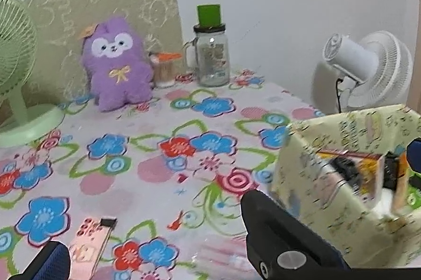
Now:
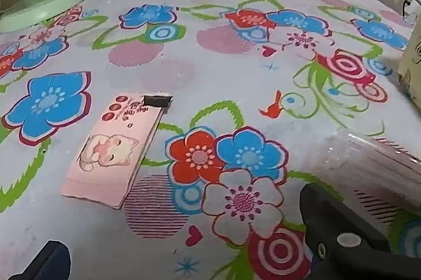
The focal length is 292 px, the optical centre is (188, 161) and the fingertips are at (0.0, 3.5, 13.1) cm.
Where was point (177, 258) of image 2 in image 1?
out of view
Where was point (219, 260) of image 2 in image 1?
out of view
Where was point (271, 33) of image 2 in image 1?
[188, 160]
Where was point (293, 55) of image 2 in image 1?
[198, 179]
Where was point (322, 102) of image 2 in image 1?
[207, 216]
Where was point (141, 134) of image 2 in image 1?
[98, 244]
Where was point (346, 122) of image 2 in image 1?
[220, 228]
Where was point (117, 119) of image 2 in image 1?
[85, 235]
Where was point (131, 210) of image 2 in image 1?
out of view
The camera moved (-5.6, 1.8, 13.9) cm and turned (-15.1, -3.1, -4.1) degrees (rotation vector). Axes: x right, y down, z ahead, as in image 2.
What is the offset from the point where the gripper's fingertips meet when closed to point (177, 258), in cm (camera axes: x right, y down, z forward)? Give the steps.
Match in image 1: out of view, so can't triangulate
Depth by eye: about 12.7 cm
Right of the camera: about -0.5 cm
Down from the camera: about 4.4 cm
Offset = (right, down, depth) - fingertips = (-0.5, 4.4, 12.7) - (0.0, 3.5, 13.1) = (-0.5, 0.9, -0.4) cm
Is that point where the fingertips would close? yes
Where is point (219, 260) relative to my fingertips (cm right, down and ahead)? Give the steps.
Match in image 1: out of view, so can't triangulate
Depth by eye: about 12.4 cm
Right of the camera: about 1.4 cm
Down from the camera: about 4.4 cm
Offset = (right, down, depth) - fingertips = (1.4, 4.4, 12.4) - (0.0, 3.5, 13.1) = (1.4, 0.9, -0.7) cm
Is that point where the fingertips would close? yes
